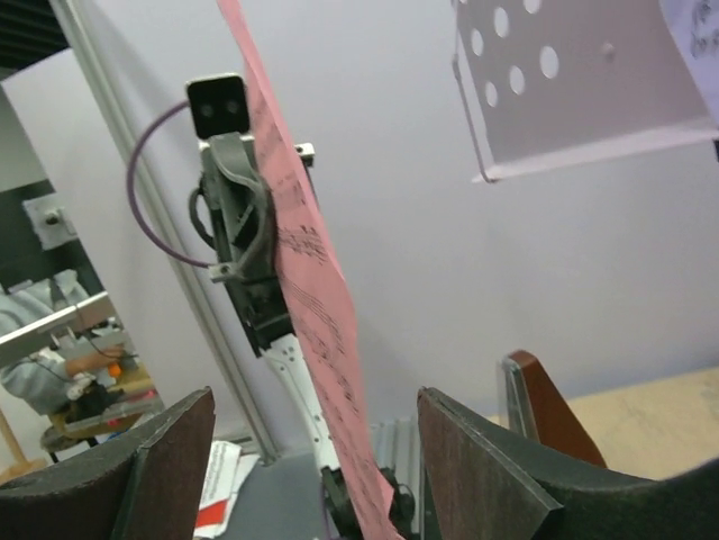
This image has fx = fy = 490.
Where along the depth axis is the point at (338, 174), counting from the camera in cm? Round it. Don't use digits.
Seventy-eight centimetres
Estimate, in the real 3D scene, the distance from the point at (338, 174) to the point at (499, 443). I need it in cm. Round it. Don't use digits.
Seventy-two centimetres
So how far away from us is the point at (594, 210) in this picture in cm? Round it. Don't use digits.
Seventy-five centimetres
What is the distance between the camera and the point at (427, 359) in cm? Round it. Don't use digits.
Eighty-six centimetres
